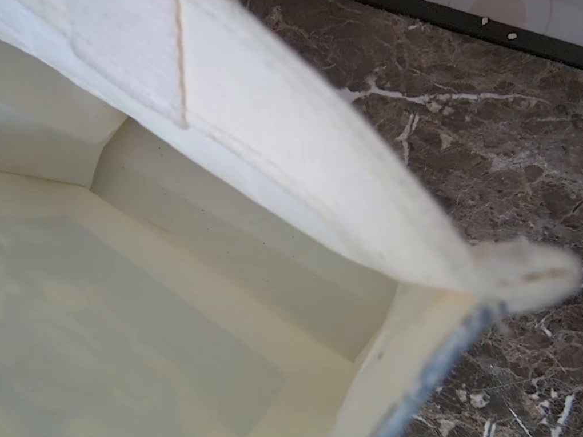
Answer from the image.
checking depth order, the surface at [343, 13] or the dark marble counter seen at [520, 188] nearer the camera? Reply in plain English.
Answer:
In the comparison between the surface at [343, 13] and the dark marble counter seen at [520, 188], the closer to the camera is the dark marble counter seen at [520, 188].
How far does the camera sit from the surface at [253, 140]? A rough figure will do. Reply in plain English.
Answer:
The estimated depth of the surface at [253, 140] from the camera is 8 centimetres.
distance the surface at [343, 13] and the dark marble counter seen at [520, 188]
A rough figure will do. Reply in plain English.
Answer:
A string stretched from the surface at [343, 13] to the dark marble counter seen at [520, 188] would measure 24 centimetres.
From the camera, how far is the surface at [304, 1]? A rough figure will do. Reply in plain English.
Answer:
The surface at [304, 1] is at a depth of 42 centimetres.
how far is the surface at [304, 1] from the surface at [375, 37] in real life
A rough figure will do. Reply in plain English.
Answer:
The distance separating the surface at [375, 37] and the surface at [304, 1] is roughly 8 centimetres.
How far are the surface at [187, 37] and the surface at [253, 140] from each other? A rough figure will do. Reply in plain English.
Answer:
The distance from the surface at [187, 37] to the surface at [253, 140] is 2 centimetres.
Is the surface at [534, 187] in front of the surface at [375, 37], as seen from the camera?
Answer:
Yes.
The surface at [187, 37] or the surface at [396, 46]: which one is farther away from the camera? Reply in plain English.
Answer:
Of the pair the surface at [187, 37] and the surface at [396, 46], the one farther out is the surface at [396, 46].
